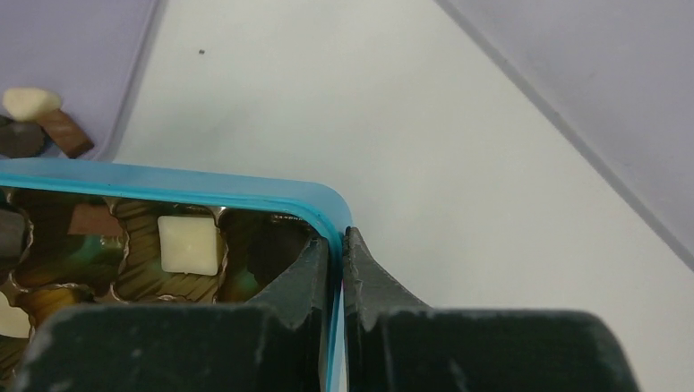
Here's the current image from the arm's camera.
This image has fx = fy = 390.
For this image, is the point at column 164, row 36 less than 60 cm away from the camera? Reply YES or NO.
YES
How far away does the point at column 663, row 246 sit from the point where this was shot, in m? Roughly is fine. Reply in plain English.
The camera sees the point at column 663, row 246 at a depth of 0.48 m.
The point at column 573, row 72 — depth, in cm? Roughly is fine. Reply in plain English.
In this image, the depth of the point at column 573, row 72 is roughly 43 cm.
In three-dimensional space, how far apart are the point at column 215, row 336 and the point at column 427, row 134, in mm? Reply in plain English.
As the crow flies, the point at column 215, row 336 to the point at column 427, row 134 is 388 mm.
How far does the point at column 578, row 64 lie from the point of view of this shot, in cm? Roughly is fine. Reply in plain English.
From the lens, the point at column 578, row 64 is about 42 cm away.
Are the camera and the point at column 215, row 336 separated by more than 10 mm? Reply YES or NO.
YES
